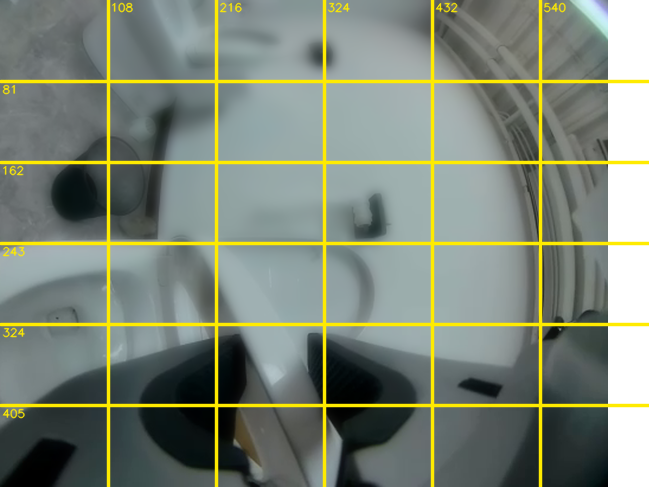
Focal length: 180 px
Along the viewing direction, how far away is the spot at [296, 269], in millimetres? 499
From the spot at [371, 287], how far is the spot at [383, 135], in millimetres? 773
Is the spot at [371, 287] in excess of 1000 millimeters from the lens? no
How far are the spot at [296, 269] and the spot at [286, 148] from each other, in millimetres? 589
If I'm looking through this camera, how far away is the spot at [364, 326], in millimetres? 512
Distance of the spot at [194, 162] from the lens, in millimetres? 738
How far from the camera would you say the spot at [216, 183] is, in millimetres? 734
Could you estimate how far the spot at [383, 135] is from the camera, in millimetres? 827
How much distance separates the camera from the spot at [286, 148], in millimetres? 777
